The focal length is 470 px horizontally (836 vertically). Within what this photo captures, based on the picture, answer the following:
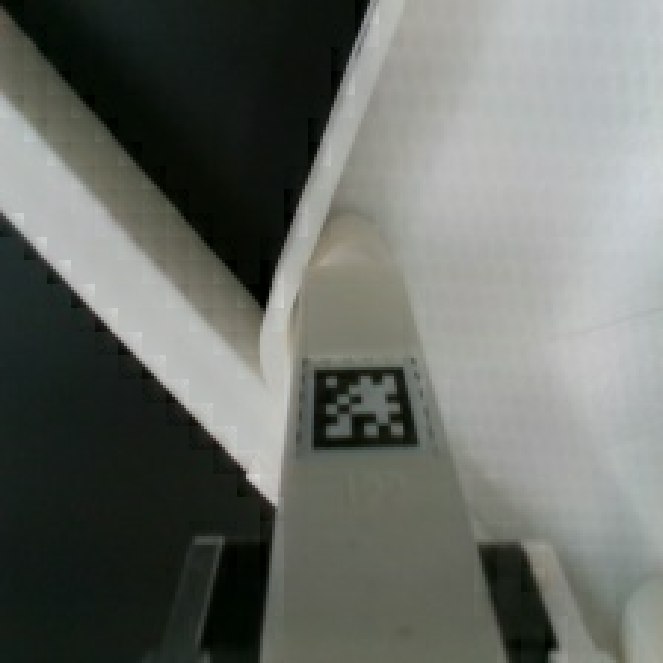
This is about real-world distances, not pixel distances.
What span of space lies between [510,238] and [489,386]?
0.035 metres

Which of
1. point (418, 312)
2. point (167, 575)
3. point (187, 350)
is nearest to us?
point (187, 350)

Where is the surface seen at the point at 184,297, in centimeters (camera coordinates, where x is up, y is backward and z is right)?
(0.5, -15.1, -4.9)

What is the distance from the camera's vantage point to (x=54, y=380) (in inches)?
7.49

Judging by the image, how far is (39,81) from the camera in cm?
15.4

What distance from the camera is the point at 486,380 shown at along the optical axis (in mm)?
187

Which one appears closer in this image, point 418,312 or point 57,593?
point 418,312

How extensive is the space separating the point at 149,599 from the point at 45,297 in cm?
8.7

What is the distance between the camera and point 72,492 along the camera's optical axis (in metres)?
0.202

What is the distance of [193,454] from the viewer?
19.7 centimetres

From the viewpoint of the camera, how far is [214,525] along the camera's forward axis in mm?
205

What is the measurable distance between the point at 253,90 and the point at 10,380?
0.122m

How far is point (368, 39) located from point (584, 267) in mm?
97

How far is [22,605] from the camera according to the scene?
0.217 metres

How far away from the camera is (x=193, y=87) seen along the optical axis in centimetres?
16.5

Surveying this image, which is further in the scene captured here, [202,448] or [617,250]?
[202,448]

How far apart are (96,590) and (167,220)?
0.369 ft

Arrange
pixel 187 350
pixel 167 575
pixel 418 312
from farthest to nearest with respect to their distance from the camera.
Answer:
pixel 167 575 > pixel 418 312 > pixel 187 350

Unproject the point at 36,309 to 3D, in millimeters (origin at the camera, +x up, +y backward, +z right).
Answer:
(4, -184, -117)

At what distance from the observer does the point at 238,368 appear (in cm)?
15.7

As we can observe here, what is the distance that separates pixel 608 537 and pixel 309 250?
15.0 centimetres

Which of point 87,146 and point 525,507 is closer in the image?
point 87,146

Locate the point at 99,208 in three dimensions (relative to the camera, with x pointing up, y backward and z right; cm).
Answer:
(2.0, -14.4, -7.3)
